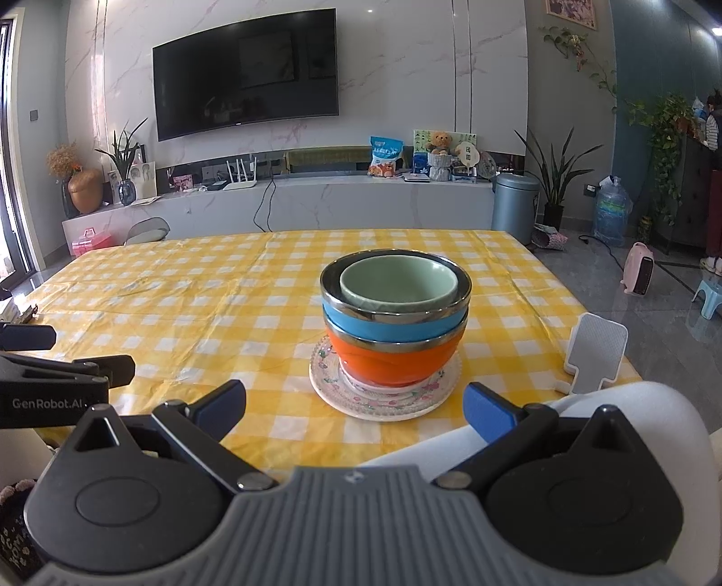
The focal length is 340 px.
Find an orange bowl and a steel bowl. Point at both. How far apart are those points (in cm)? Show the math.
Orange bowl: at (374, 367), depth ~ 26.3 cm
Steel bowl: at (332, 295), depth ~ 25.9 cm
Difference in the image plane ~ 6.5 cm
Depth difference = 26.3 - 25.9 = 0.4 cm
Straight-line distance = sqrt(difference in the image plane**2 + depth difference**2) = sqrt(6.5**2 + 0.4**2) = 6.5 cm
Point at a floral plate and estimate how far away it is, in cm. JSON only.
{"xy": [419, 399], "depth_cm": 28.8}
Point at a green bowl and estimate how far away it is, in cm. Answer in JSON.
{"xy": [395, 283], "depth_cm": 31.2}
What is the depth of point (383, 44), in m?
1.565
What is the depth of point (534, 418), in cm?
7.9
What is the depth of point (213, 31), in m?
1.422
